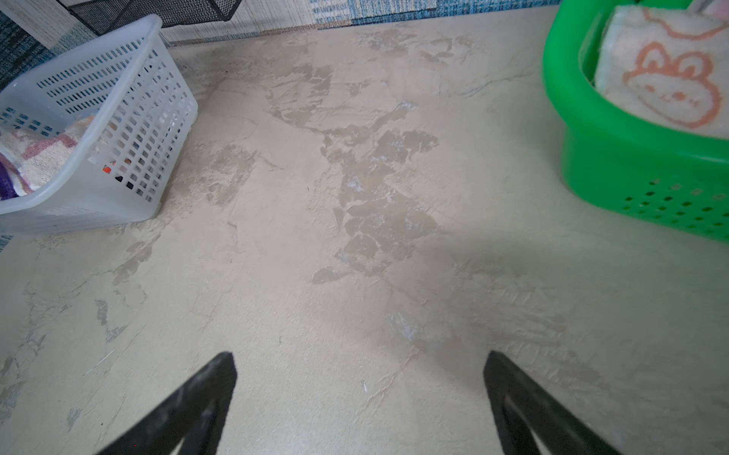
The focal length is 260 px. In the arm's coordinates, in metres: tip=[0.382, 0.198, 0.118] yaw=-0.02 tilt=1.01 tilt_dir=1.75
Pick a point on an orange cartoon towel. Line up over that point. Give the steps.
Orange cartoon towel: pixel (661, 74)
Where the gripper would land: (401, 372)
Error right in the picture ≈ 0.186 m
Error up in the picture ≈ 0.152 m
Picture right, in the arm's axes = (cos(yaw), sin(yaw)) = (cos(-0.02), sin(-0.02)) = (1.000, -0.020)
Picture up, in the arm's axes = (-sin(yaw), cos(yaw)) = (0.020, 1.000)
Move = error right · picture right + error up · picture up = 0.186 · (1.000, -0.020) + 0.152 · (0.020, 1.000) = (0.189, 0.148) m
Target = tip + move = (0.382, 0.198) + (0.189, 0.148) = (0.571, 0.346) m
Length of the move = √(0.189² + 0.148²) = 0.240 m
Lined up before moving (within 0.02 m)? 0.240 ≥ 0.02, so no
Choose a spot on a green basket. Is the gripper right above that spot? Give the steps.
Green basket: pixel (651, 168)
Where the gripper would land: (401, 372)
Error right in the picture ≈ 0.122 m
Error up in the picture ≈ 0.066 m
Picture right, in the arm's axes = (cos(yaw), sin(yaw)) = (cos(-0.02), sin(-0.02)) = (1.000, -0.020)
Picture up, in the arm's axes = (-sin(yaw), cos(yaw)) = (0.020, 1.000)
Move = error right · picture right + error up · picture up = 0.122 · (1.000, -0.020) + 0.066 · (0.020, 1.000) = (0.123, 0.064) m
Target = tip + move = (0.382, 0.198) + (0.123, 0.064) = (0.505, 0.262) m
Length of the move = √(0.123² + 0.064²) = 0.139 m
Lined up (within 0.02 m)? 0.139 ≥ 0.02, so no
